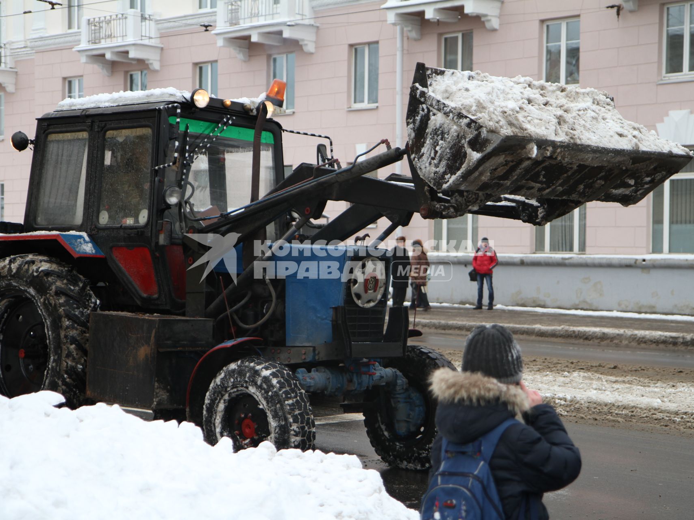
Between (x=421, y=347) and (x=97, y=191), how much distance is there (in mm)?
2661

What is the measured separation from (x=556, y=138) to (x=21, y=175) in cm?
2794

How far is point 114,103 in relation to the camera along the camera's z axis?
6.92 metres

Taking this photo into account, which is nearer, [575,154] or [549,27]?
[575,154]

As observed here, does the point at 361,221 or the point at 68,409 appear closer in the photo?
the point at 68,409

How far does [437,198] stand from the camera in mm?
5478

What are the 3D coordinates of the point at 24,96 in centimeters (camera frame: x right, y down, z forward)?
(-1071, -544, 3065)

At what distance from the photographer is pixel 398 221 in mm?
6203

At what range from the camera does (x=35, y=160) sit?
292 inches

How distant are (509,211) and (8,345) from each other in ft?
12.9

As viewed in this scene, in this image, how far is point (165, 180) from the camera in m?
6.50

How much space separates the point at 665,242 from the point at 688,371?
845 cm

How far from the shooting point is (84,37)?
27549 millimetres

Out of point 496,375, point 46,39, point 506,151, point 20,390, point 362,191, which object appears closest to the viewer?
point 496,375

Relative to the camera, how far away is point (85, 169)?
22.9ft

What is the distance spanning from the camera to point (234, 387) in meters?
5.64

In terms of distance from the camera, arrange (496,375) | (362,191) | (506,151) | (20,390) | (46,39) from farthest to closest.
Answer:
1. (46,39)
2. (20,390)
3. (362,191)
4. (506,151)
5. (496,375)

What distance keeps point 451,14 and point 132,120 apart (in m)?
16.2

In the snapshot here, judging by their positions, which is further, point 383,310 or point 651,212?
point 651,212

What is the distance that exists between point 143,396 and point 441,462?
324cm

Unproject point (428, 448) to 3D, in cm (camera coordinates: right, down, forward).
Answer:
(55, 128, 631)

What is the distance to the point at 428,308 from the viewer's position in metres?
21.0

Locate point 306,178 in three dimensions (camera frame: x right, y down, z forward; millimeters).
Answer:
(-264, -537, 6072)
